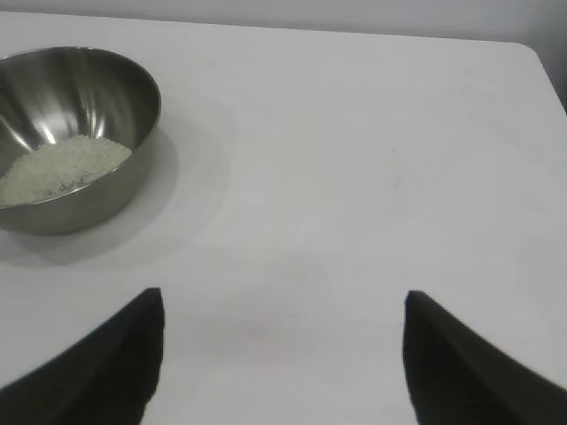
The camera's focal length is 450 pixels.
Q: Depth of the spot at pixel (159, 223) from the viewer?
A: 41.6 cm.
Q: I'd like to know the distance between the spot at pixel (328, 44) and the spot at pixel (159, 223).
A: Estimated: 35.9 cm.
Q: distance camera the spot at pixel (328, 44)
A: Somewhere near 62.5 cm.
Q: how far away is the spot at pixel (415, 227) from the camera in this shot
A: Looks like 41.7 cm.
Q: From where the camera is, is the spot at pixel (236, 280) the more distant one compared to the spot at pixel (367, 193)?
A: no
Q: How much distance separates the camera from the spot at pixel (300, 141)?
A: Roughly 49.4 cm from the viewpoint.
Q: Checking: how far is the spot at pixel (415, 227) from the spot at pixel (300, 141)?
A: It comes to 15.7 cm.
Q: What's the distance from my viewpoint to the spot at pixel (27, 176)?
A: 44.5 cm or so.
